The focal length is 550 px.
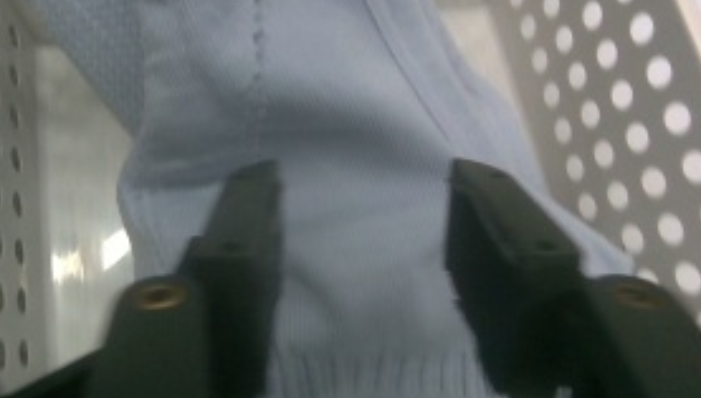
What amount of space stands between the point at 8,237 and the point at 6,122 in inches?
1.44

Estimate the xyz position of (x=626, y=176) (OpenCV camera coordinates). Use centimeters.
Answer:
(9.0, -0.8, 18.6)

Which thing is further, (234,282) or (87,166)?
(87,166)

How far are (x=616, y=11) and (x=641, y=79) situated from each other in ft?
0.079

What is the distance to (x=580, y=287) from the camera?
2.92 inches

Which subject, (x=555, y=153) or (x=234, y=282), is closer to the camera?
(x=234, y=282)

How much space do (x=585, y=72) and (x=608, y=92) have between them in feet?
0.041

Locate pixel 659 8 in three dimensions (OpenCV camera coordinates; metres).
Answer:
(0.091, -0.056, 0.165)

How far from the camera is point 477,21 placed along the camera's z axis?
242 millimetres

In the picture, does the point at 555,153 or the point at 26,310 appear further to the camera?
the point at 555,153

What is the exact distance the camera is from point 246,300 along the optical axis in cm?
7.5

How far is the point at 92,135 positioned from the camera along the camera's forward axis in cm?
19.4

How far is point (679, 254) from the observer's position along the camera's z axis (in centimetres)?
17.2

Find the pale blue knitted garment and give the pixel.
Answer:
(307, 59)

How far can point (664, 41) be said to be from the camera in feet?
0.541

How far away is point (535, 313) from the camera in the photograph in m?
0.076

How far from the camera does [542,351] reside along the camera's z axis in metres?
0.078

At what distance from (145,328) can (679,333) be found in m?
0.061
